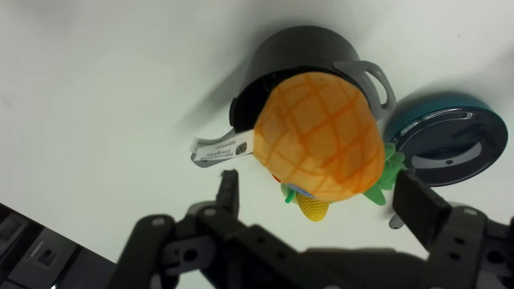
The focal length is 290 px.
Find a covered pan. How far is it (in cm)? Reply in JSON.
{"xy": [446, 140], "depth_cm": 30.4}
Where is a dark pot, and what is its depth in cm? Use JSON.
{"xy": [307, 48], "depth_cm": 22.6}
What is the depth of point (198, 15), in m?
0.284
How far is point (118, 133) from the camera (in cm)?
39.9
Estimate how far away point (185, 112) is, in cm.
36.2
